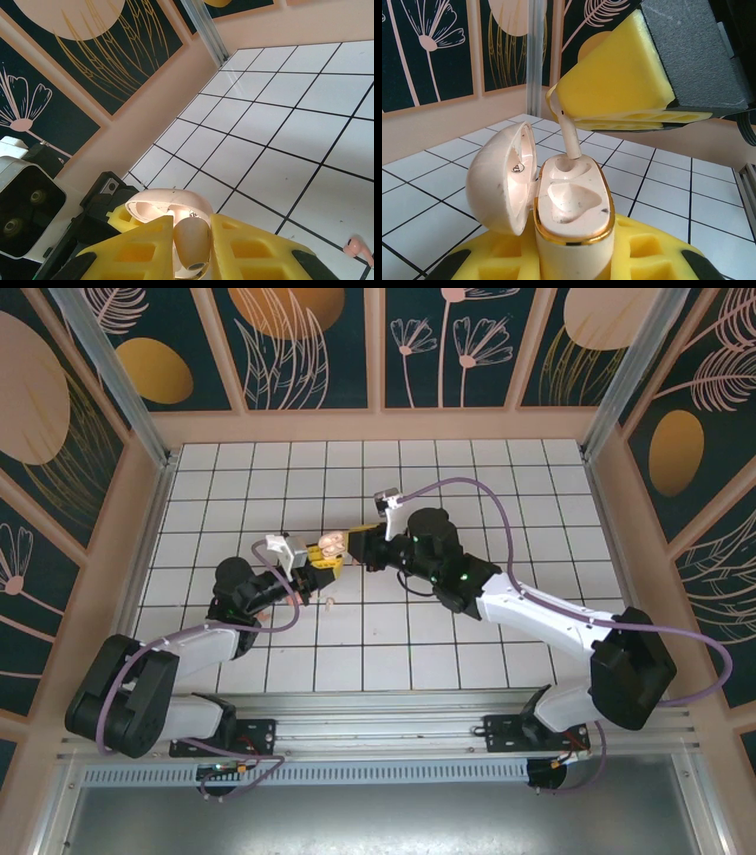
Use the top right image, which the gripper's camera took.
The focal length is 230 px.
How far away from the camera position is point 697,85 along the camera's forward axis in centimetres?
7.8

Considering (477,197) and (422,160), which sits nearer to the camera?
(477,197)

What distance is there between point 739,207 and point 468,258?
0.559 m

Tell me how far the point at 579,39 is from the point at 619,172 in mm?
475

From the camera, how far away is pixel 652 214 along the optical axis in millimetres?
422

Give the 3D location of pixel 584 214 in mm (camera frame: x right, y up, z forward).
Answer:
(5, -20, 62)

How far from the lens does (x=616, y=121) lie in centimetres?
11.3

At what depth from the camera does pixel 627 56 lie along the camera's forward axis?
0.076 metres

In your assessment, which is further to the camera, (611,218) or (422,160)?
(422,160)

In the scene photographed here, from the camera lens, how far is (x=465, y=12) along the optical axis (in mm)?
574

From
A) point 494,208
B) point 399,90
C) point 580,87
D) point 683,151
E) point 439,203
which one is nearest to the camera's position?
point 494,208

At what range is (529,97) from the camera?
89.6 cm

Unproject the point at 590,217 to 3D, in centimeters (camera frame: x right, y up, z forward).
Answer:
(0.6, -2.0, 6.0)

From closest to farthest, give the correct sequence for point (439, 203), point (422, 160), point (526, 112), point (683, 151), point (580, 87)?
point (580, 87)
point (439, 203)
point (422, 160)
point (683, 151)
point (526, 112)

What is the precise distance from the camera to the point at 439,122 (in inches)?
23.01

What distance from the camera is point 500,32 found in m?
0.691

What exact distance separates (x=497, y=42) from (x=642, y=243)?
74.2 cm

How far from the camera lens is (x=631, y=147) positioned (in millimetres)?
686

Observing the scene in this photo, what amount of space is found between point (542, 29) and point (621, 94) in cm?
82.1

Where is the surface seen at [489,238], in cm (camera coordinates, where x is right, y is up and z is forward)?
(-2.4, -3.0, 7.0)

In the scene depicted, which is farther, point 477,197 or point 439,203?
point 439,203

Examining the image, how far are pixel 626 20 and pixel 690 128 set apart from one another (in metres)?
0.715

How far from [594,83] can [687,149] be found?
73.5 centimetres
